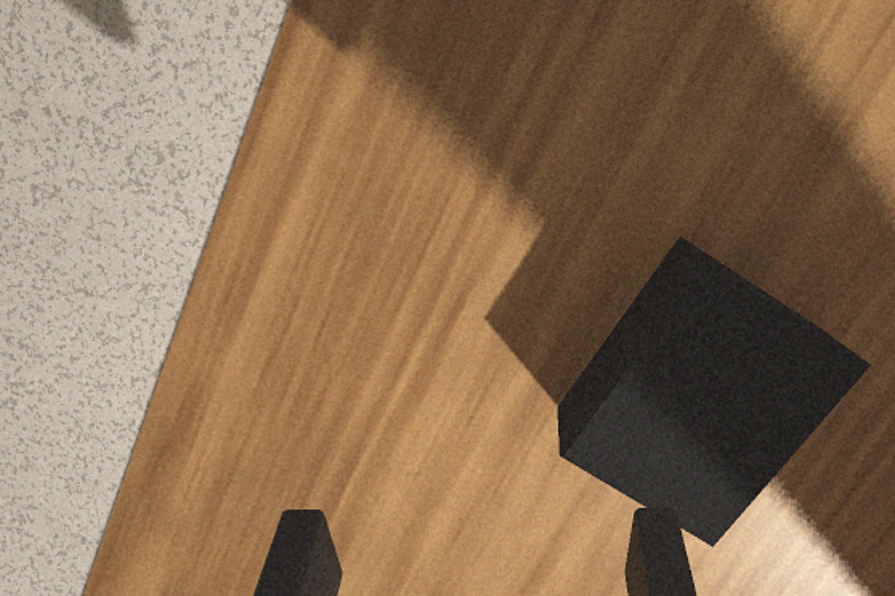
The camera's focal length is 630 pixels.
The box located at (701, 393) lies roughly 0.092m from the fingertips.
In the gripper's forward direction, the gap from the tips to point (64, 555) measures 0.078m.
